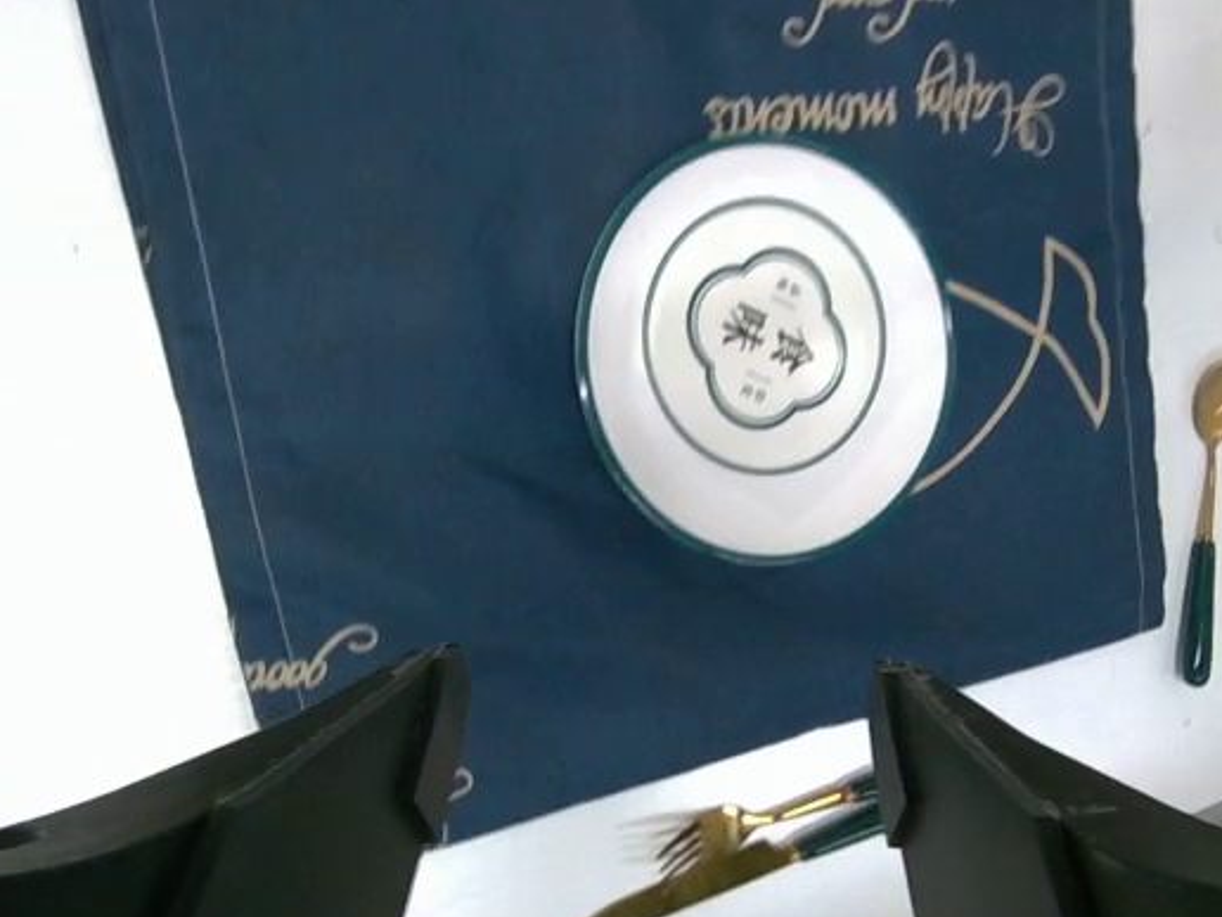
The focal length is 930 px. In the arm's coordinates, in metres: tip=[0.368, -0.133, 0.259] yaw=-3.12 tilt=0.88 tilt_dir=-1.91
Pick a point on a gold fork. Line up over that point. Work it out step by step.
Gold fork: pixel (716, 832)
Where the gripper would land: (448, 571)
Offset right in the image ≈ 0.122 m
Offset up in the image ≈ -0.126 m
Image right, in the arm's axes = (cos(yaw), sin(yaw)) = (cos(-3.12), sin(-3.12)) = (-1.000, -0.022)
Image up, in the arm's axes = (-sin(yaw), cos(yaw)) = (0.022, -1.000)
Move = offset right · image right + offset up · image up = 0.122 · (-1.000, -0.022) + (-0.126) · (0.022, -1.000) = (-0.125, 0.123) m
Target = tip + move = (0.368, -0.133) + (-0.125, 0.123) = (0.243, -0.010) m
Distance to move = √((-0.125)² + 0.123²) = 0.175 m
Lined up before the move (within 0.02 m)? 0.175 ≥ 0.02, so no
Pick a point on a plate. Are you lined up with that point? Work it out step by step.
Plate: pixel (763, 323)
Where the gripper would land: (448, 571)
Offset right in the image ≈ 0.135 m
Offset up in the image ≈ 0.106 m
Image right, in the arm's axes = (cos(yaw), sin(yaw)) = (cos(-3.12), sin(-3.12)) = (-1.000, -0.022)
Image up, in the arm's axes = (-sin(yaw), cos(yaw)) = (0.022, -1.000)
Move = offset right · image right + offset up · image up = 0.135 · (-1.000, -0.022) + 0.106 · (0.022, -1.000) = (-0.133, -0.109) m
Target = tip + move = (0.368, -0.133) + (-0.133, -0.109) = (0.235, -0.242) m
Distance to move = √((-0.133)² + (-0.109)²) = 0.172 m
Lined up (within 0.02 m)? 0.172 ≥ 0.02, so no
